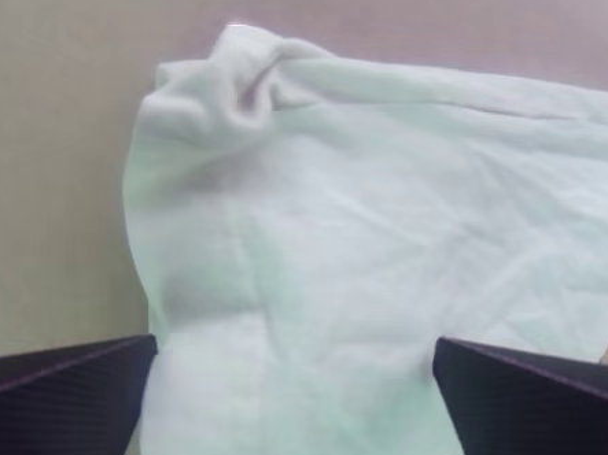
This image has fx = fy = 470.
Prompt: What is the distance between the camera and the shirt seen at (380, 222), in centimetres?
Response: 13.8cm.

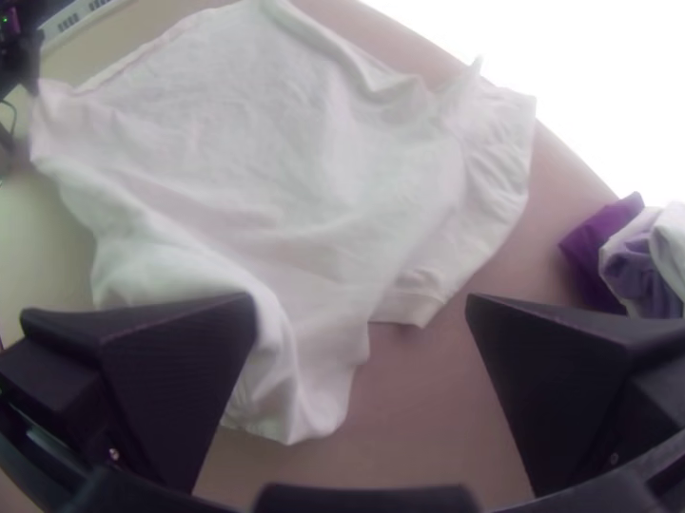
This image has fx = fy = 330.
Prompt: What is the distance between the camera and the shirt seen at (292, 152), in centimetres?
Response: 32.7cm.

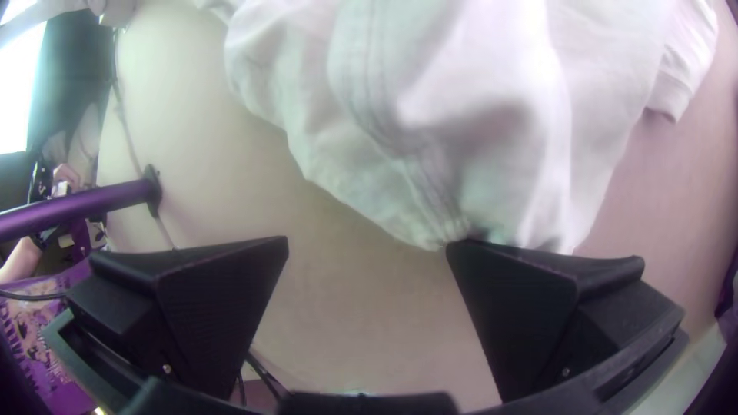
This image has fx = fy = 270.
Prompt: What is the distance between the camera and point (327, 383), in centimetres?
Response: 18.8cm.

